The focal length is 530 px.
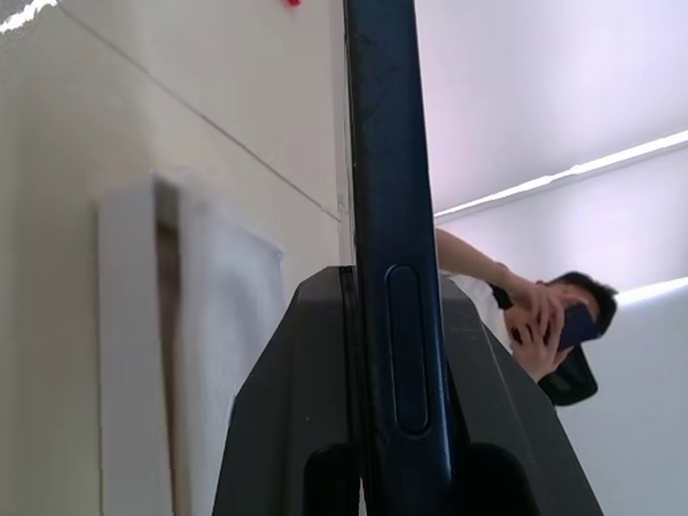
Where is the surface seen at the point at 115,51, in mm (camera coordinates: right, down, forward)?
(-98, -89, 219)

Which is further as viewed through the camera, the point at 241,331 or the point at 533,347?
the point at 533,347

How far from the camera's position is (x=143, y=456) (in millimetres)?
161

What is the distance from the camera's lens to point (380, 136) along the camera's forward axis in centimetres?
7.0

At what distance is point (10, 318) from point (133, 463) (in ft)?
0.183

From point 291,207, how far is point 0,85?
0.219 metres

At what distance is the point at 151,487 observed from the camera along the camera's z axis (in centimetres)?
15.9

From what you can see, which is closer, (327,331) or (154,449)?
(327,331)

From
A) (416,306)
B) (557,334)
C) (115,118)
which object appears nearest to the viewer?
(416,306)

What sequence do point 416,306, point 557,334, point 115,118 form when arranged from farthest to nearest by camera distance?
1. point 557,334
2. point 115,118
3. point 416,306

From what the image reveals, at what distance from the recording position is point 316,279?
0.089m

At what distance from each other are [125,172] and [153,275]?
0.137 ft

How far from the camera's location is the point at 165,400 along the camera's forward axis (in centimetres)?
17.6

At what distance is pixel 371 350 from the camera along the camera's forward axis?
0.064 m

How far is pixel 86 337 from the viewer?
15.6 cm

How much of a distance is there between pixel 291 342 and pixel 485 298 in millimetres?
1004

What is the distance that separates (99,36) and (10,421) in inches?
6.24

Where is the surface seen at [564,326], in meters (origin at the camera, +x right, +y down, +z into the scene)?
(0.381, 0.118, 0.936)

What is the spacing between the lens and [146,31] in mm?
249

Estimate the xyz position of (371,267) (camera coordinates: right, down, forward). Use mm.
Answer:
(3, 1, 66)

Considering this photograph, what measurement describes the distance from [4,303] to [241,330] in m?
0.112

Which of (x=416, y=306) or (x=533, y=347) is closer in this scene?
(x=416, y=306)

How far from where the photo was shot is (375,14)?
0.074 m
